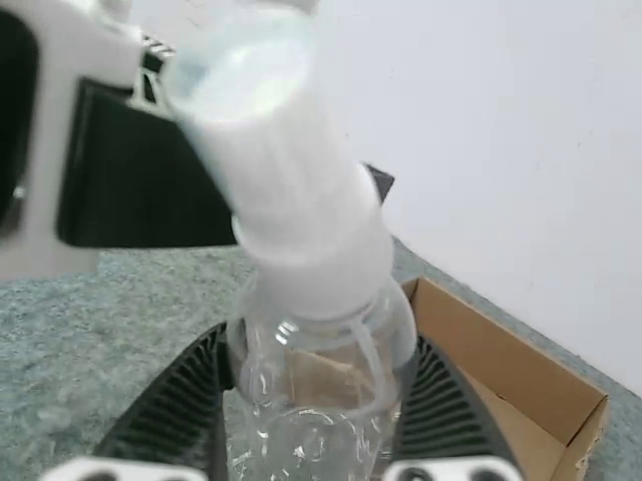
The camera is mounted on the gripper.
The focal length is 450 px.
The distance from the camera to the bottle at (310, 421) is 11.6cm.
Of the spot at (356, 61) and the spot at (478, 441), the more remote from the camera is the spot at (356, 61).
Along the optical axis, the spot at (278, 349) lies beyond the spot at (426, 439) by 2.4cm.
